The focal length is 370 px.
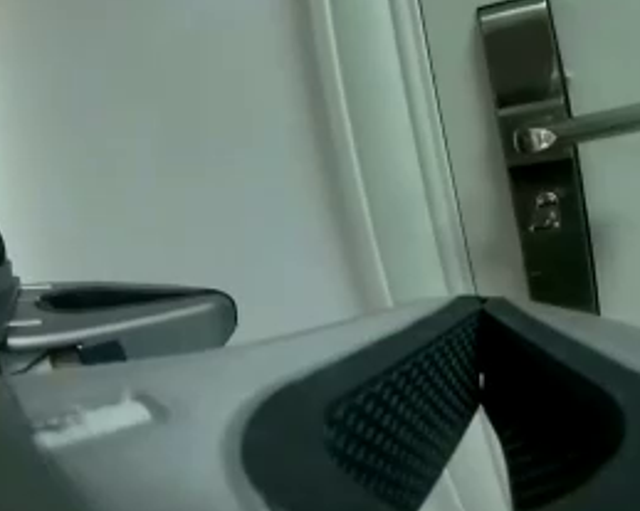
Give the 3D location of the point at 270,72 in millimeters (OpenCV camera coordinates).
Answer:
(-70, -208, 431)

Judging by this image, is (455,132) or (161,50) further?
(161,50)

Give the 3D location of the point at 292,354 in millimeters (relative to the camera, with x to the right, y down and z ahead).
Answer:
(-6, 21, 90)

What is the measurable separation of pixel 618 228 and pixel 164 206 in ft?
2.194

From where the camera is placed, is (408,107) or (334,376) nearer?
(334,376)

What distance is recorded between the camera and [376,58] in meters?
0.329

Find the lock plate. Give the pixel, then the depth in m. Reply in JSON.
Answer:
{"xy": [532, 146], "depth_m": 0.271}

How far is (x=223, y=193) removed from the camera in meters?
0.562

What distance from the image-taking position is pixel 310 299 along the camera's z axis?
53.3 centimetres

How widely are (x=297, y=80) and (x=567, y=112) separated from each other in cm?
29.7

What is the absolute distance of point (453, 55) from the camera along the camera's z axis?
0.294 metres

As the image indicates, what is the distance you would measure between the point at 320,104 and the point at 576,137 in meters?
0.276

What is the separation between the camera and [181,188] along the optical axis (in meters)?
0.628

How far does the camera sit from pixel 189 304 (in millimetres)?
189

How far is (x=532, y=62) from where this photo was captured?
0.802 feet

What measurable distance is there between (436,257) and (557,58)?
0.235 metres

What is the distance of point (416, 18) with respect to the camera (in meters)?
0.299
